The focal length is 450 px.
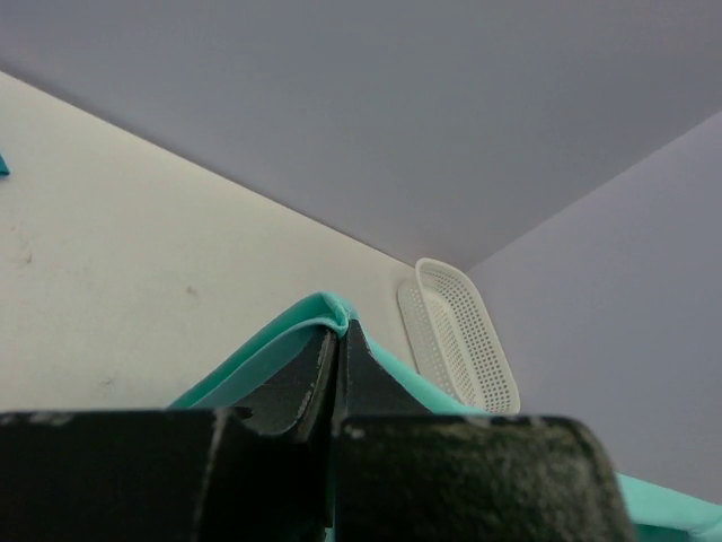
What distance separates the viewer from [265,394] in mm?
84

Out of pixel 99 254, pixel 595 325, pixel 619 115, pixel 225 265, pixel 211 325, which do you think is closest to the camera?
pixel 99 254

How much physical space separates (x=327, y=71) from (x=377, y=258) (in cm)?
43.6

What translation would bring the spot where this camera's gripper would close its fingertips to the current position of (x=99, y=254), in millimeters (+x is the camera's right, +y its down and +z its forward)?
(-326, -45, 413)

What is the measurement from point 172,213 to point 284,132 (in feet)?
0.743

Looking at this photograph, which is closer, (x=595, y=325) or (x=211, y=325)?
(x=211, y=325)

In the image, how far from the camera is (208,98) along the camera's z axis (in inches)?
26.60

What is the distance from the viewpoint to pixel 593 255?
2.994ft

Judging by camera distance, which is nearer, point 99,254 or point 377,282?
point 99,254

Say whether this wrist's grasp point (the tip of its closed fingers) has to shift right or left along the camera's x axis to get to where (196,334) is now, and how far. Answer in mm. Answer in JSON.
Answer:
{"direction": "left", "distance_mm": 214}

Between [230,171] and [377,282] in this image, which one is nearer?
[230,171]

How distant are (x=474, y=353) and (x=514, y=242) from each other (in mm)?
285

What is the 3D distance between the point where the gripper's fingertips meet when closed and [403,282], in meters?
0.872

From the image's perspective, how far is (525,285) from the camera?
1.013m

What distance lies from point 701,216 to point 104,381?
0.971m

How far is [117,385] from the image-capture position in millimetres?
497

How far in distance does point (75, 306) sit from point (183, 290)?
13.8cm

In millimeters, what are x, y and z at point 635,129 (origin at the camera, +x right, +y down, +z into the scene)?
(513, -271, 812)

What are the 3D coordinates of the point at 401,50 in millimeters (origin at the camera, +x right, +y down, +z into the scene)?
(62, -329, 643)

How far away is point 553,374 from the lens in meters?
0.905

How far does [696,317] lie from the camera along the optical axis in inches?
29.45

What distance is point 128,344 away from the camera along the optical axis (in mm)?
528

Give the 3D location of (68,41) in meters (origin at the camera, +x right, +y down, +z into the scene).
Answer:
(-0.389, -0.314, 0.587)

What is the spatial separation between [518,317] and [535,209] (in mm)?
244

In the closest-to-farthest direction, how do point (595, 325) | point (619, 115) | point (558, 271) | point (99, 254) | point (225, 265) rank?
1. point (99, 254)
2. point (225, 265)
3. point (619, 115)
4. point (595, 325)
5. point (558, 271)

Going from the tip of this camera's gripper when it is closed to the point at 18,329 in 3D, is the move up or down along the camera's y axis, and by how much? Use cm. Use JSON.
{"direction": "down", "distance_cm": 3.9}

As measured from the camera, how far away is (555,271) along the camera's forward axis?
96.7cm
